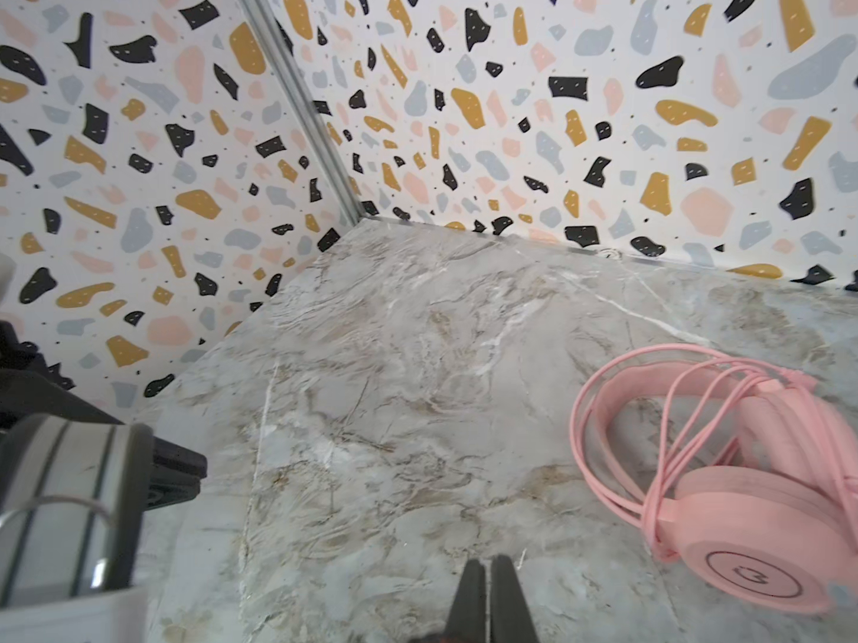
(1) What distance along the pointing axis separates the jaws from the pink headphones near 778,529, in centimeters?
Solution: Close to 9.6 centimeters.
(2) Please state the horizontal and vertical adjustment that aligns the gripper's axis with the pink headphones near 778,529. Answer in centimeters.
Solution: The gripper should go 16.7 centimeters right and 10.0 centimeters down.
